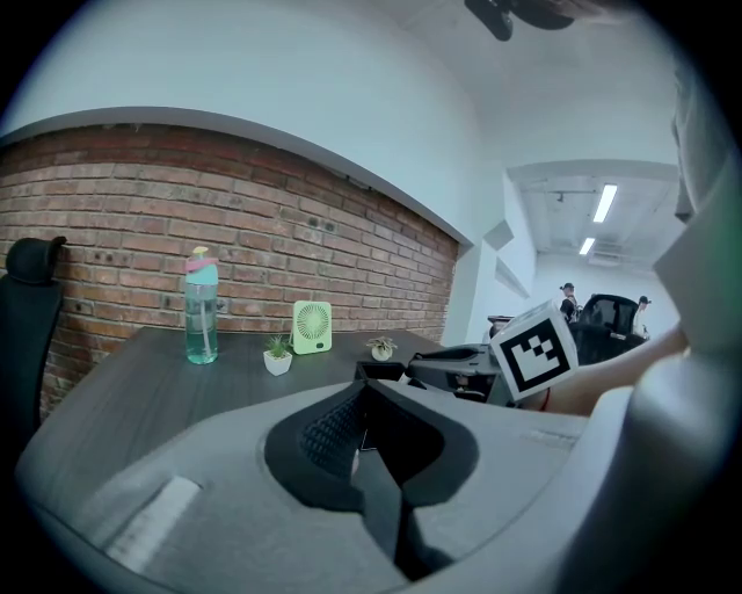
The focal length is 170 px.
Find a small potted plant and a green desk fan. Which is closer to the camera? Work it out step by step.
Small potted plant: at (278, 356), depth ≈ 38.2 cm
Green desk fan: at (308, 326), depth ≈ 53.1 cm
Depths: 38.2 < 53.1
Closer to the camera: small potted plant
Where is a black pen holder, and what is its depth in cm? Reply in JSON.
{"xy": [379, 372], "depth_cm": 29.4}
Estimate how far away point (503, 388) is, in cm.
13.9
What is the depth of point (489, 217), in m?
1.084
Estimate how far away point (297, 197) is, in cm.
58.5
